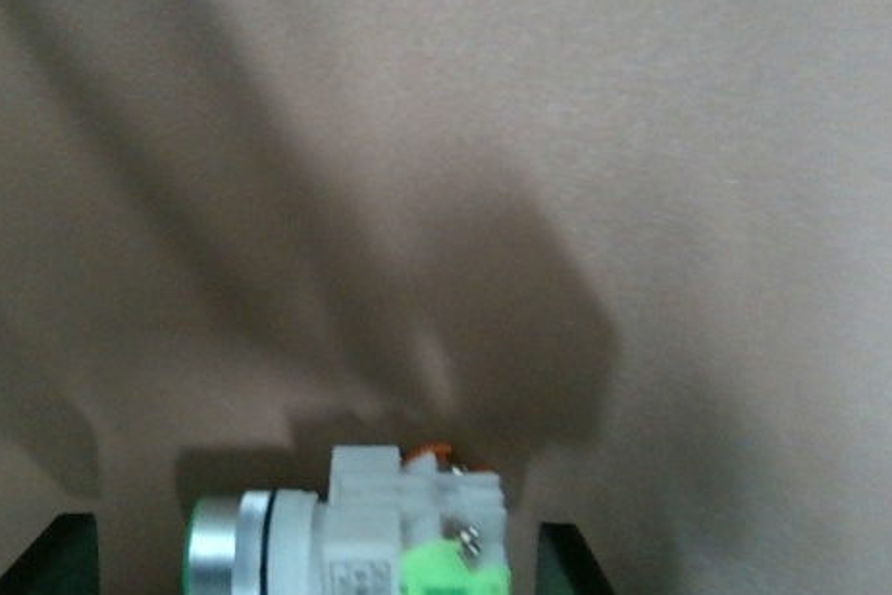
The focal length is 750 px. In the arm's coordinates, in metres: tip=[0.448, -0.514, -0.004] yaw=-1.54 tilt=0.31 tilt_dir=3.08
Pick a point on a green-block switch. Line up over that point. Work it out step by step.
Green-block switch: at (349, 588)
Spot straight below the gripper: (319, 565)
Gap right in the image ~ 0.007 m
Gap up in the image ~ 0.016 m (measured in the arm's xy plane; from this camera angle, the point appears below the landing spot)
Image right, in the arm's axes = (cos(yaw), sin(yaw)) = (cos(-1.54), sin(-1.54)) = (0.031, -1.000)
Image up, in the arm's axes = (-sin(yaw), cos(yaw)) = (1.000, 0.031)
Move = gap right * image right + gap up * image up = 0.007 * (0.031, -1.000) + 0.016 * (1.000, 0.031) = (0.016, -0.007) m
New position = tip + move = (0.448, -0.514) + (0.016, -0.007) = (0.464, -0.521) m
Length of the move = sqrt(0.016**2 + (-0.007)**2) = 0.017 m
Lined up to begin with (within 0.02 m)? 0.017 < 0.02, so yes
